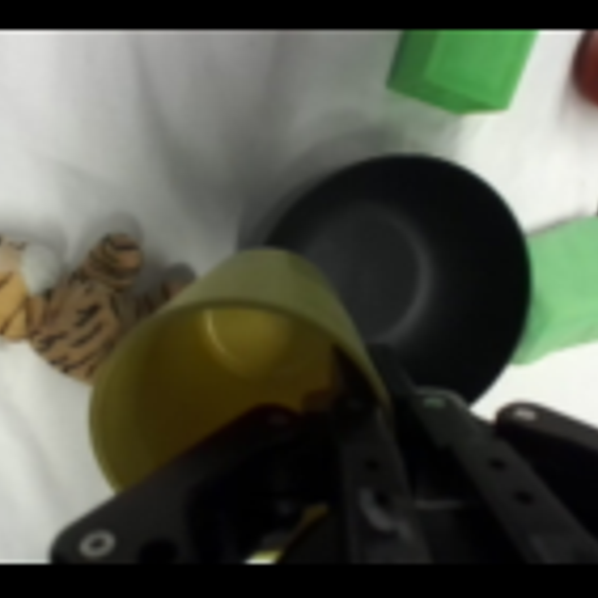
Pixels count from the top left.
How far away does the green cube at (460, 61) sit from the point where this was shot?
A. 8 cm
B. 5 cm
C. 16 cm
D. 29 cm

D.

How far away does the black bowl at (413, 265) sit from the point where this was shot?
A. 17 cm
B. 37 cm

B.

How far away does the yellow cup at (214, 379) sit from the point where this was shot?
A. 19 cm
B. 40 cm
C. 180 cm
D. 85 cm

A.

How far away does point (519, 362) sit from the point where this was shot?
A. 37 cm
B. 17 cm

A.

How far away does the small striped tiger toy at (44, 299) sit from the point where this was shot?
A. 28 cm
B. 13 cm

A.

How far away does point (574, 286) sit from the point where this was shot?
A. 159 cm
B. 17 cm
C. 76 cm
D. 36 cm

D.

